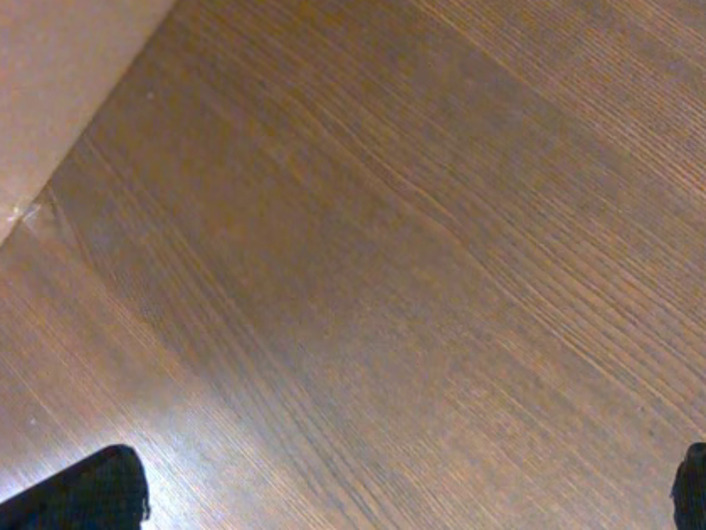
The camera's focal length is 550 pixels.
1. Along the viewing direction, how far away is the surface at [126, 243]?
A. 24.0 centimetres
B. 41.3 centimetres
B. 41.3 centimetres
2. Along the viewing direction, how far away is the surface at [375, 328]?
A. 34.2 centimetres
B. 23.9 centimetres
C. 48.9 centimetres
A. 34.2 centimetres
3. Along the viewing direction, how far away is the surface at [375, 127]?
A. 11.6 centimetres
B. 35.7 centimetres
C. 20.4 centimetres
B. 35.7 centimetres
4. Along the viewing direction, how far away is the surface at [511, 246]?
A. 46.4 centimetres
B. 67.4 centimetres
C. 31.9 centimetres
C. 31.9 centimetres
